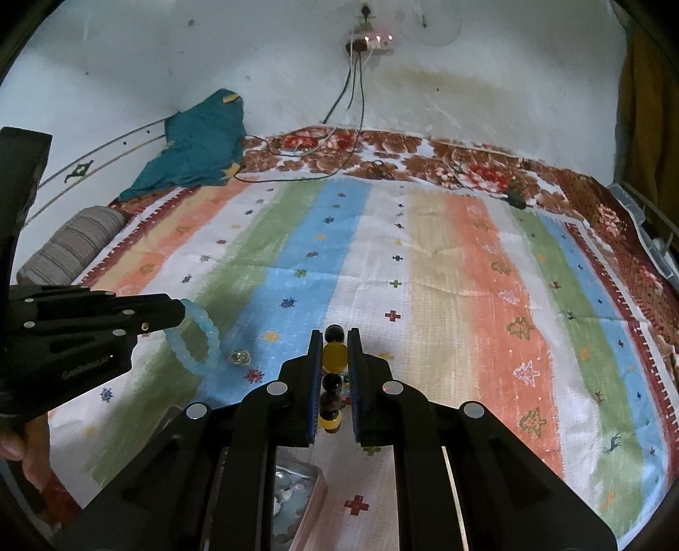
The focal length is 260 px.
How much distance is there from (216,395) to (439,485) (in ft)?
0.896

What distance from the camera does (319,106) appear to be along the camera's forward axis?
867 millimetres

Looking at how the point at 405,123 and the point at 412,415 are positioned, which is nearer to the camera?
the point at 412,415

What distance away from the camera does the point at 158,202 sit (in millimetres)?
658

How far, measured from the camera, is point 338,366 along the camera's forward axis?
0.116 metres

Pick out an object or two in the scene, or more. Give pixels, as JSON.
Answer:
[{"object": "black-and-yellow bead bracelet", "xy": [333, 373]}, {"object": "small clear ring", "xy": [239, 357]}]

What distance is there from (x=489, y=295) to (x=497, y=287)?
30 mm

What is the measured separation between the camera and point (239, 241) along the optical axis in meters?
0.474

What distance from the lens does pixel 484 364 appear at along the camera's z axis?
0.270 m

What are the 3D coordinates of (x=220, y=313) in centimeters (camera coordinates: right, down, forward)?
(-16.6, 5.1, 33.9)

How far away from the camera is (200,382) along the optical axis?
0.833 feet

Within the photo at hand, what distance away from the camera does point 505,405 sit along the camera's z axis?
226mm

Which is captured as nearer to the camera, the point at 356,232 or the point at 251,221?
the point at 356,232

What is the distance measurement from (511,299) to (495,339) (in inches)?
3.74

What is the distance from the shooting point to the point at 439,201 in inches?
23.65

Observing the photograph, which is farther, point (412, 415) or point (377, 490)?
point (377, 490)

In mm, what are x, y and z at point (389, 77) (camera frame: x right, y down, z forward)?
(185, -730, 736)

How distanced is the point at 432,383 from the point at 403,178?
609 millimetres
